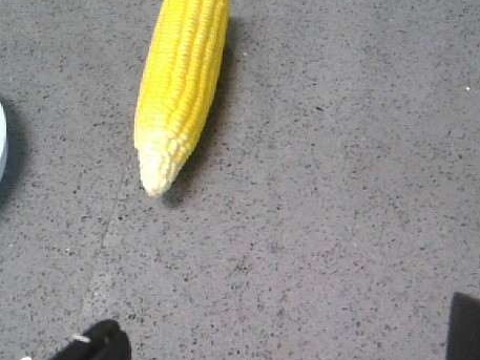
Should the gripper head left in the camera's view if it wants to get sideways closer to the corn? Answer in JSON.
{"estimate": "yes"}

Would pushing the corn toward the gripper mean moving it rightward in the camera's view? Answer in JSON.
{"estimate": "yes"}

